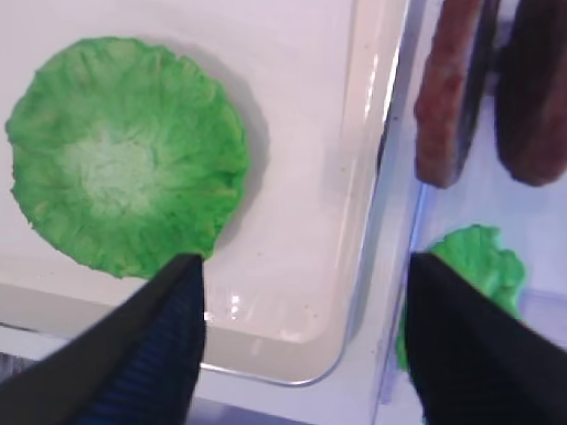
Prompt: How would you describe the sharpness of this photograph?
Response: The photograph is somewhat soft and blurry, with little fine detail.

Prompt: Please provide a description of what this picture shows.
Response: A ruffled green leaf-like item rests in a pale tray, with two reddish-brown elongated objects and another green piece to the right, and dark gripper fingers at the bottom edge.

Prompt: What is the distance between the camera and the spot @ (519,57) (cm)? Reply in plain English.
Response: I'd estimate 20.3 cm.

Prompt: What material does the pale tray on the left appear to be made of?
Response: Smooth plastic, by appearance

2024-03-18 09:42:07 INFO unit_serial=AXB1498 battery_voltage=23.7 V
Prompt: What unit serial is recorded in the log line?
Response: AXB1498

